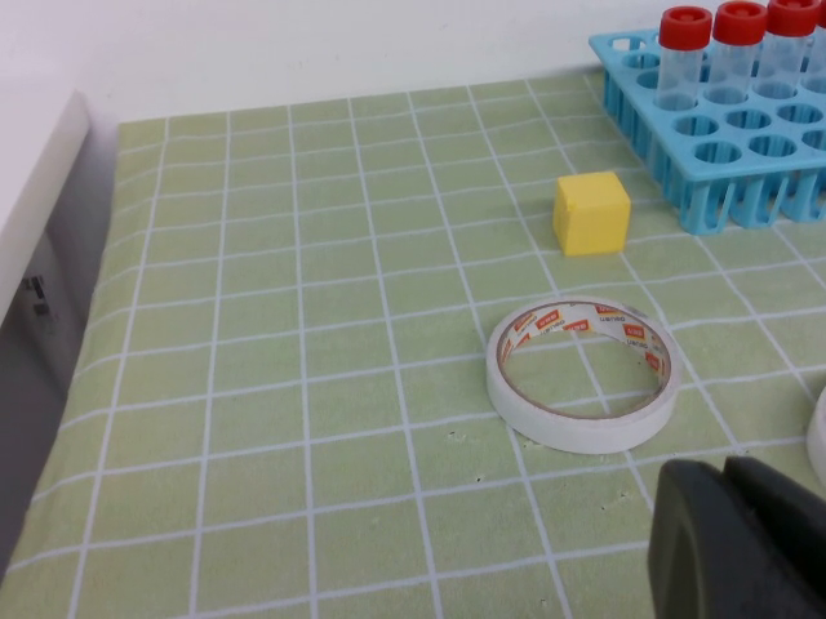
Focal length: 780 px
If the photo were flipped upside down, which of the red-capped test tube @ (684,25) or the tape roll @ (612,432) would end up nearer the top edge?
The tape roll

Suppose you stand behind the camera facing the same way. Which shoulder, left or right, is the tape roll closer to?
Right

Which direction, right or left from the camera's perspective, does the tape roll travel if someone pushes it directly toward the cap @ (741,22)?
Right

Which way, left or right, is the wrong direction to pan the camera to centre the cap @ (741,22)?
Left

